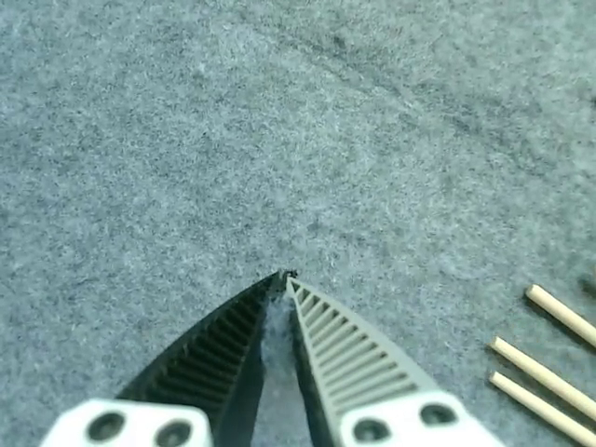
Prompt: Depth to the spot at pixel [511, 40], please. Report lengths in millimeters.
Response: 174

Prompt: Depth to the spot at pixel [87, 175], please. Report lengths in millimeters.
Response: 177

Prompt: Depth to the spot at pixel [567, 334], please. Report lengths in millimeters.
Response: 158

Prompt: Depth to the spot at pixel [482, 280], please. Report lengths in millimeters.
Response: 162

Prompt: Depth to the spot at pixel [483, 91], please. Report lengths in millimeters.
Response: 172

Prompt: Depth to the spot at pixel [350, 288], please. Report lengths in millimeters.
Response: 163

